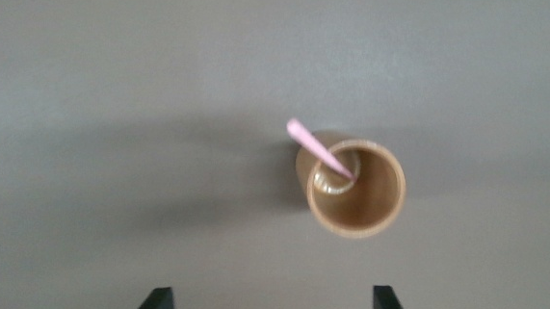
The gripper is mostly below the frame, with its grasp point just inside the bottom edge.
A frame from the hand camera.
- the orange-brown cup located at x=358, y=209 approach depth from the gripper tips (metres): 0.212
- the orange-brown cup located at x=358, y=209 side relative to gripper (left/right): right
